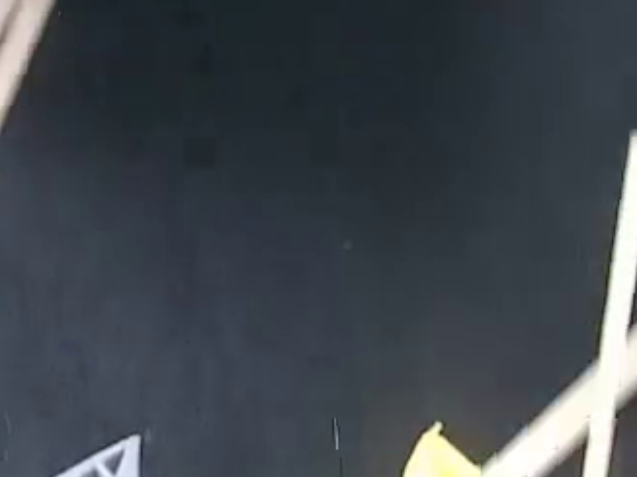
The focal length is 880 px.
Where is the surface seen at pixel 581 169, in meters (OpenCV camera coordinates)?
(0.087, -0.022, 0.312)

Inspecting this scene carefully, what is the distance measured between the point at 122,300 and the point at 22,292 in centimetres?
3.7

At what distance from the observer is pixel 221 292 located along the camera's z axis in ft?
0.993

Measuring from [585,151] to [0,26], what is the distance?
8.65 inches

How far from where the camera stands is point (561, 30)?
330mm

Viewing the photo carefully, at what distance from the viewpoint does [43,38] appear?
339 mm

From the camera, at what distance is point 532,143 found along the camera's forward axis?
31.6 cm

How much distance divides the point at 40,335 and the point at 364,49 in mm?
155

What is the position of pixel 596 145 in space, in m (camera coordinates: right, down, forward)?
(0.092, -0.030, 0.314)

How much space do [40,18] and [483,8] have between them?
0.543 ft

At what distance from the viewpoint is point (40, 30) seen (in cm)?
34.0

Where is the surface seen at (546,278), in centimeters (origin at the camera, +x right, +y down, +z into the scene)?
(7.4, 1.4, 30.0)

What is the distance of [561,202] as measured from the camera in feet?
1.012

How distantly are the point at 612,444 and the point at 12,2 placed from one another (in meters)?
0.268

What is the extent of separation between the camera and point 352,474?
0.924 ft

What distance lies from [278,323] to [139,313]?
0.159ft

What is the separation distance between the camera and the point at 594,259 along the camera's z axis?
0.989 feet

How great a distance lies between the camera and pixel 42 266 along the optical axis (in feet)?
1.013
